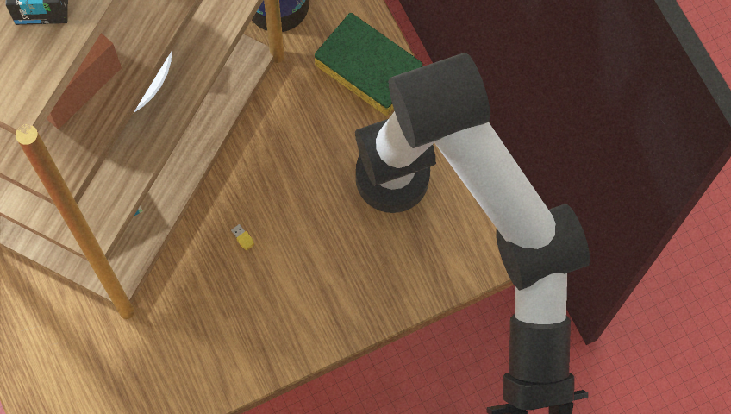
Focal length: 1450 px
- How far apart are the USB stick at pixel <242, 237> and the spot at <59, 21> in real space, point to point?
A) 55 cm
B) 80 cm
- A
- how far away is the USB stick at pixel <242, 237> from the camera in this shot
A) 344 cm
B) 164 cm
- B
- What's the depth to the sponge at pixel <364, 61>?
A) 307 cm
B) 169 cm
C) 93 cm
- B
